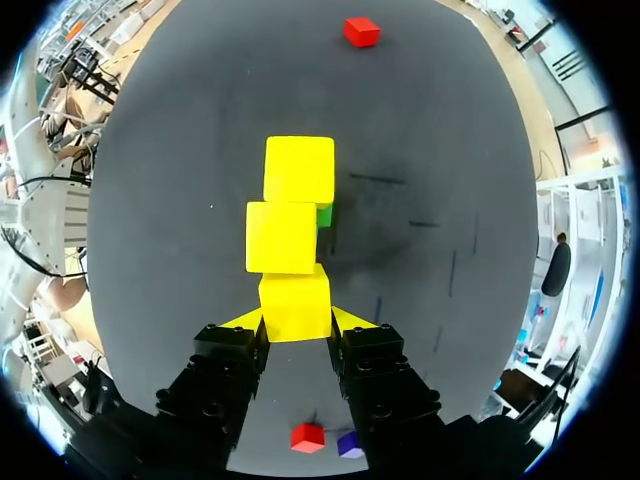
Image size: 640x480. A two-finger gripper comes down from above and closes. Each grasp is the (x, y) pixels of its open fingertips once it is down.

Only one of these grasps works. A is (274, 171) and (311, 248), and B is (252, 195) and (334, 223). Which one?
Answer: B

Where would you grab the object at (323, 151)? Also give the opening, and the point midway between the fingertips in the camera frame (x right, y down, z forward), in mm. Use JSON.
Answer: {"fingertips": [[244, 199], [342, 220]], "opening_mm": 57, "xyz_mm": [-7, -13, 118]}

